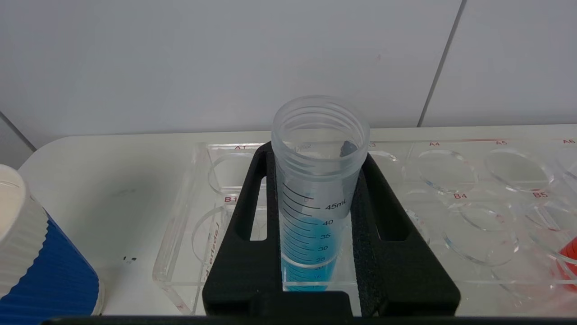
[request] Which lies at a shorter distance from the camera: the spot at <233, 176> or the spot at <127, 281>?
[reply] the spot at <127, 281>
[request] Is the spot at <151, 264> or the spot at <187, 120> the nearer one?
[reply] the spot at <151, 264>
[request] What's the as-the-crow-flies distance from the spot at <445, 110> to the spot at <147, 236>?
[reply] about 294 millimetres
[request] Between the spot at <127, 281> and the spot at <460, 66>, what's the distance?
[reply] about 316 millimetres
